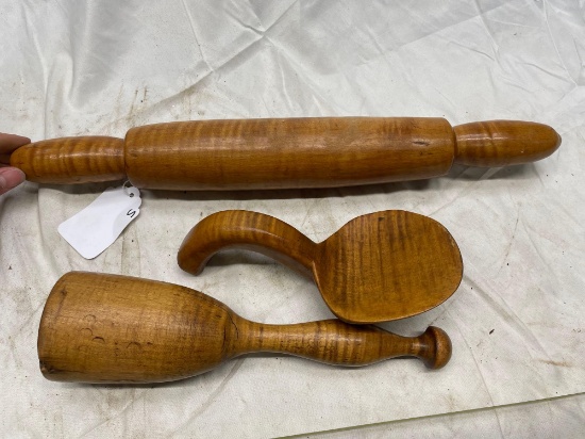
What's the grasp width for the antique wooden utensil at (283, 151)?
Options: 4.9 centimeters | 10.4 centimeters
4.9 centimeters

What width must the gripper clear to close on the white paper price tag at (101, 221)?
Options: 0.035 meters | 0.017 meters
0.035 meters

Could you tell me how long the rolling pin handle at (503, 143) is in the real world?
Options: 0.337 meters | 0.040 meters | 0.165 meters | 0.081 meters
0.081 meters

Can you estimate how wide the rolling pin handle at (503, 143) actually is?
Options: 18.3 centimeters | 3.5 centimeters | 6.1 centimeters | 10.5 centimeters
3.5 centimeters

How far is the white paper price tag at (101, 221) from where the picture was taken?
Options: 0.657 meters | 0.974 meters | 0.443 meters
0.657 meters

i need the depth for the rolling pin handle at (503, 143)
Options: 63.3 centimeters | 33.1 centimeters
63.3 centimeters

